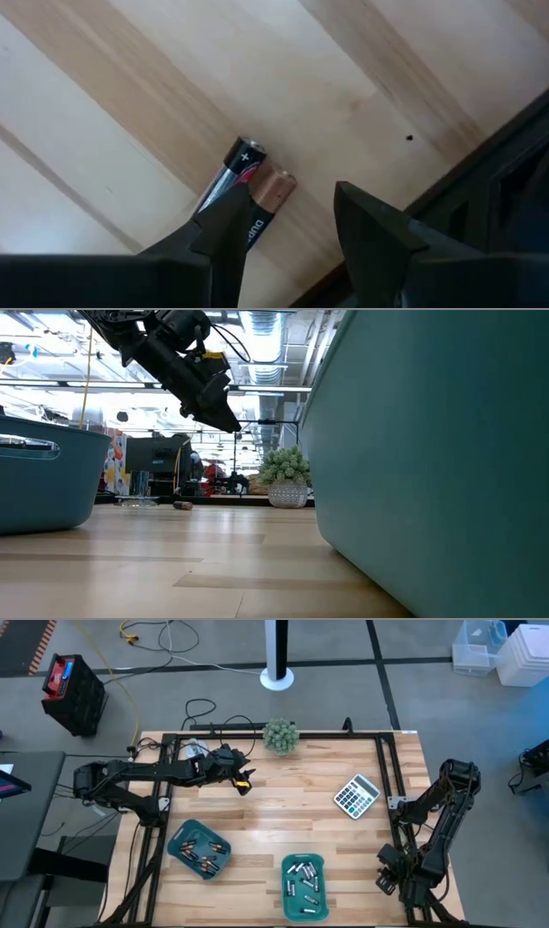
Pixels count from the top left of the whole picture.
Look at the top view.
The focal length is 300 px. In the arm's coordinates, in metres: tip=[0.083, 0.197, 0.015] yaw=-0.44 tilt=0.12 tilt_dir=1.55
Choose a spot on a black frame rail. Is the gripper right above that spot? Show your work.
Black frame rail: pixel (478, 170)
Going straight down, the gripper lands at: (290, 179)
Error right in the image ≈ 0.077 m
Error up in the image ≈ 0.005 m
Image right, in the arm's axes = (cos(yaw), sin(yaw)) = (cos(-0.44), sin(-0.44)) = (0.905, -0.426)
Image up, in the arm's axes = (-sin(yaw), cos(yaw)) = (0.426, 0.905)
Move = error right * image right + error up * image up = 0.077 * (0.905, -0.426) + 0.005 * (0.426, 0.905) = (0.072, -0.028) m
New position = tip + move = (0.083, 0.197) + (0.072, -0.028) = (0.155, 0.169) m
Distance to move = sqrt(0.072^2 + (-0.028)^2) = 0.077 m
Lined up (within 0.02 m)? 0.077 >= 0.02, so no
